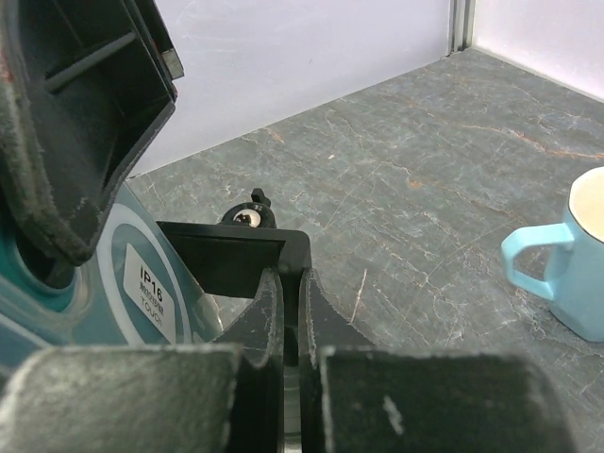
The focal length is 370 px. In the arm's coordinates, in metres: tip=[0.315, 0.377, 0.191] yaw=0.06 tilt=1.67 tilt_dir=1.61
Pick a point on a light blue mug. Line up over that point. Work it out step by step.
Light blue mug: at (571, 285)
Where the gripper would land: (295, 278)
Error right in the picture: about 0.162 m
Error up in the picture: about 0.052 m
Picture right, in the arm's axes = (cos(yaw), sin(yaw)) = (cos(0.06), sin(0.06)) = (0.998, 0.060)
Picture up, in the arm's axes = (-sin(yaw), cos(yaw)) = (-0.060, 0.998)
Move = error right * picture right + error up * picture up = 0.162 * (0.998, 0.060) + 0.052 * (-0.060, 0.998) = (0.159, 0.062) m
Goal = tip + move = (0.315, 0.377) + (0.159, 0.062) = (0.474, 0.439) m
Length of the move = sqrt(0.159^2 + 0.062^2) = 0.171 m
Lined up before moving (within 0.02 m)? 0.171 >= 0.02, so no
